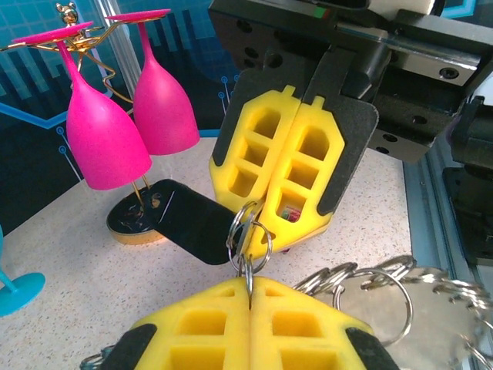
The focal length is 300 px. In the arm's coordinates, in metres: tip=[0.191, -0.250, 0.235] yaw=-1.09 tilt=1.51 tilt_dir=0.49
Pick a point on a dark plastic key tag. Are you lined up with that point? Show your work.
Dark plastic key tag: pixel (192, 224)
Where the gripper would land if lowered straight down: below the image
Gap right in the image ≈ -0.021 m
Gap up in the image ≈ 0.028 m
Image right, in the arm's axes = (cos(yaw), sin(yaw)) = (cos(-1.09), sin(-1.09)) = (0.462, -0.887)
Image up, in the arm's axes = (-sin(yaw), cos(yaw)) = (0.887, 0.462)
Move = gap right × image right + gap up × image up = -0.021 × (0.462, -0.887) + 0.028 × (0.887, 0.462) = (0.015, 0.032) m
Goal = tip + move = (0.191, -0.250) + (0.015, 0.032) = (0.206, -0.218) m
Distance to move = √(0.015² + 0.032²) = 0.035 m
Lined up (within 0.02 m)? 0.035 ≥ 0.02, so no
